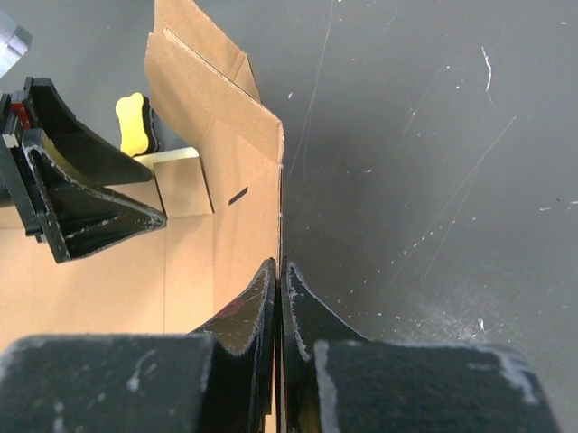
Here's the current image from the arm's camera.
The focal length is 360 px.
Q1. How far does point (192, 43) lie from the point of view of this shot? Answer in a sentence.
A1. The depth of point (192, 43) is 19.8 centimeters.

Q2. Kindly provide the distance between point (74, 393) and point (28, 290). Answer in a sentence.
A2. distance from point (74, 393) to point (28, 290) is roughly 47.6 centimeters

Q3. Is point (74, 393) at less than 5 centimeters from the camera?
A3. yes

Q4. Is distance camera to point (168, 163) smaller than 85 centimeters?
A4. yes

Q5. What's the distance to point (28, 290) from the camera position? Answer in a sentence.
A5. From where the picture was taken, point (28, 290) is about 40.6 centimeters away.

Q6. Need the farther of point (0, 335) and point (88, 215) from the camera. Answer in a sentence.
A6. Comparing how far point (0, 335) and point (88, 215) are from the camera, the farther is point (0, 335).

